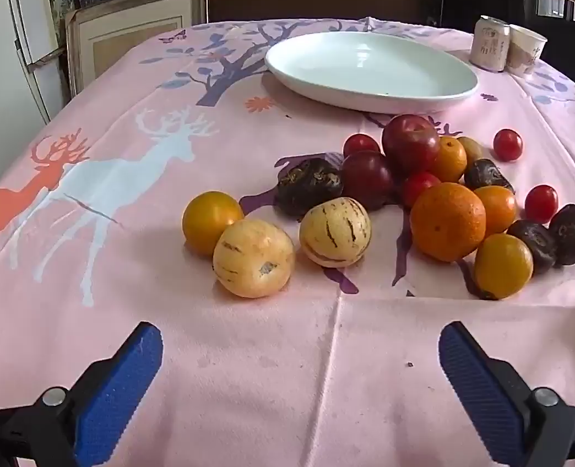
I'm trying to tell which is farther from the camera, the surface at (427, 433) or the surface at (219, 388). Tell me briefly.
That's the surface at (219, 388).

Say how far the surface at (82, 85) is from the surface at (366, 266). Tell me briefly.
Around 148.1 cm, point to point.

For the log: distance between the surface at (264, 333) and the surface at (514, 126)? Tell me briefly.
It's about 35.7 cm.

